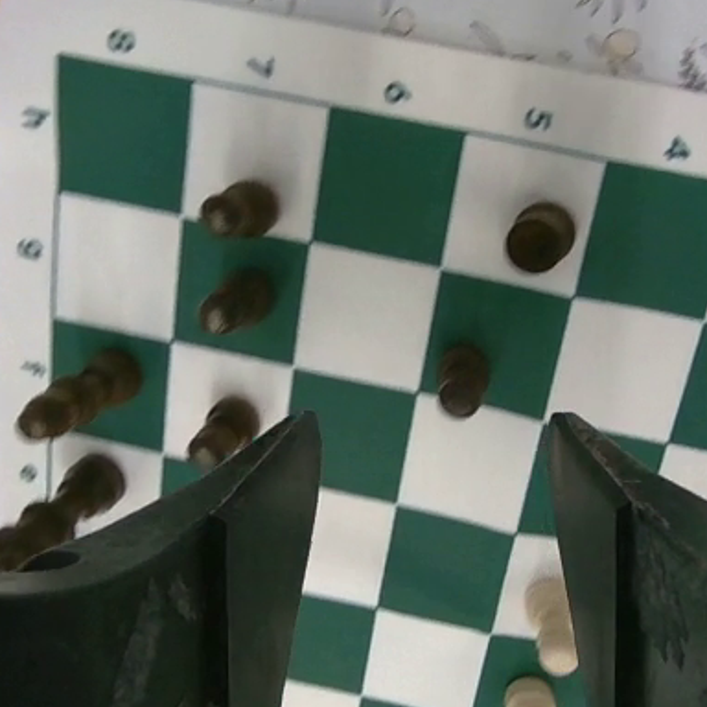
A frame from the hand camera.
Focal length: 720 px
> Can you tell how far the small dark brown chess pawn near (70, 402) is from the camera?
19cm.
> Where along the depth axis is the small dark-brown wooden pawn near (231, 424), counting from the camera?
20cm.
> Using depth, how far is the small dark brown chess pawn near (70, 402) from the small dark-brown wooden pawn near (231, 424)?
4cm.
